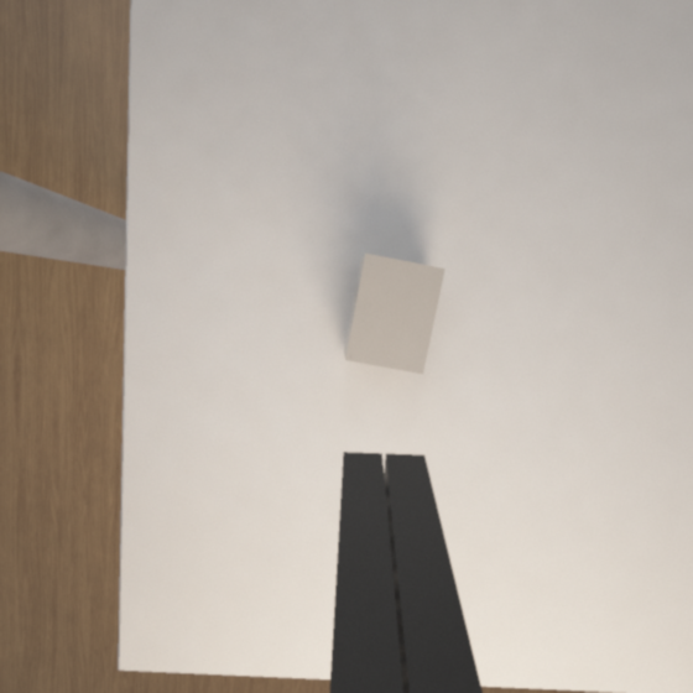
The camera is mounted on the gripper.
The segment joining the point at (343, 396) and the block seen at (392, 313) has a length of sixty-eight millimetres.
The point at (125, 642) appears at a camera distance of two hundred fifty-nine millimetres.
The distance separating the point at (36, 682) and the point at (64, 611) is roughly two hundred fifty-one millimetres.
The camera is separated from the point at (36, 682) by one thousand two hundred millimetres.
Of the block seen at (392, 313) and the point at (64, 611), the lower depth value goes to the block seen at (392, 313).
The photo places the point at (540, 102) at a depth of two hundred twenty-nine millimetres.
